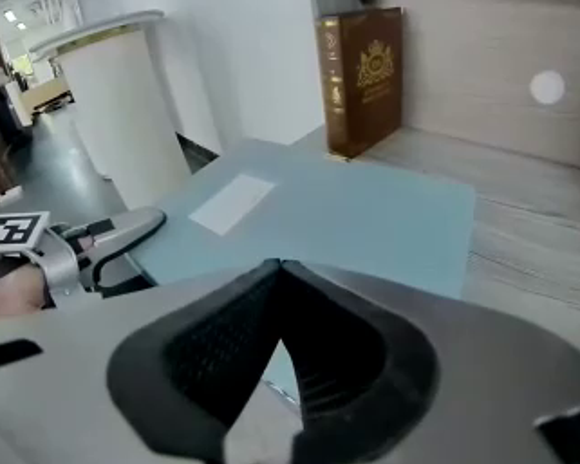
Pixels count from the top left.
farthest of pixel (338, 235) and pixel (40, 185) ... pixel (40, 185)
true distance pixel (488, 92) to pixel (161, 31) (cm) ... 128
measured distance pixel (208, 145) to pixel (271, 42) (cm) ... 76
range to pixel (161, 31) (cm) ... 92
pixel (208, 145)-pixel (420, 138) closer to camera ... pixel (420, 138)
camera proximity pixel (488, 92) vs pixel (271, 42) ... pixel (488, 92)
